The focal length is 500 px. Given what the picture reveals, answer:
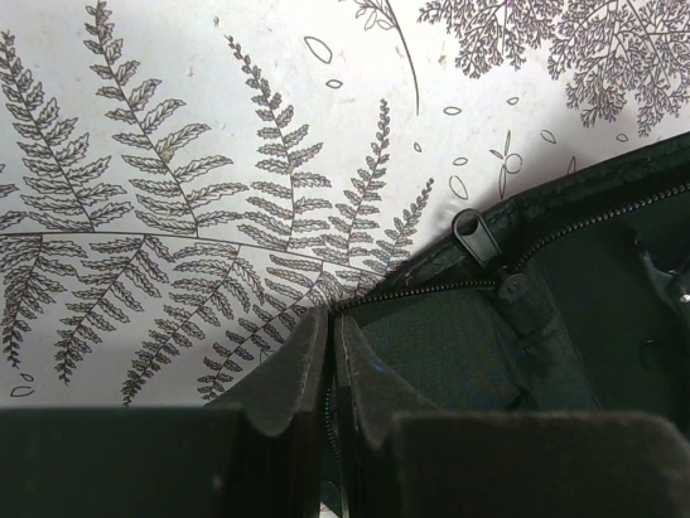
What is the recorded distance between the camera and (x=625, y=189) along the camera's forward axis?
143 mm

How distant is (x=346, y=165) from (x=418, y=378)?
0.08m

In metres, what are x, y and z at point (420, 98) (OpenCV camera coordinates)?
(0.021, -0.045, 0.139)

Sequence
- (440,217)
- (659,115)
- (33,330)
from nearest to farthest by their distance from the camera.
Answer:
(33,330) < (440,217) < (659,115)

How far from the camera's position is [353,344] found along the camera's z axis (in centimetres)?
11.4

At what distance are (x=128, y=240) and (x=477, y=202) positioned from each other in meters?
0.10

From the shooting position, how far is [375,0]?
4.94 inches

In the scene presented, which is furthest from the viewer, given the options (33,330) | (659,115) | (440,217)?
(659,115)

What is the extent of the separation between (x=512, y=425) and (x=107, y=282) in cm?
11.5

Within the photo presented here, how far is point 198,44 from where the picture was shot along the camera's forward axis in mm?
114

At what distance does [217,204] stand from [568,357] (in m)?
0.13

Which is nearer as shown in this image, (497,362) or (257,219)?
(257,219)

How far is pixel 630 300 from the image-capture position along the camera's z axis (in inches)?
6.53

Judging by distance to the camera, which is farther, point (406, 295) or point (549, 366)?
point (549, 366)

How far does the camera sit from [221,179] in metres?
0.13

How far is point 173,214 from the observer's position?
0.408 feet

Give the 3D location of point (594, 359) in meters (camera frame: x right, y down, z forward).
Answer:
(0.092, 0.037, 0.183)

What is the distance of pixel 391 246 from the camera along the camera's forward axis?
0.498 ft

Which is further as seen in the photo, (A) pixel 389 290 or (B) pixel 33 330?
(A) pixel 389 290

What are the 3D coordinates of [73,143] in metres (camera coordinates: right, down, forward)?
(-0.062, -0.026, 0.111)

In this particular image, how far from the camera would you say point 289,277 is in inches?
5.61

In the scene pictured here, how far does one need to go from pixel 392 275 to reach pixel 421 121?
4.7cm

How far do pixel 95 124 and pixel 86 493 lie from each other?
4.00 inches
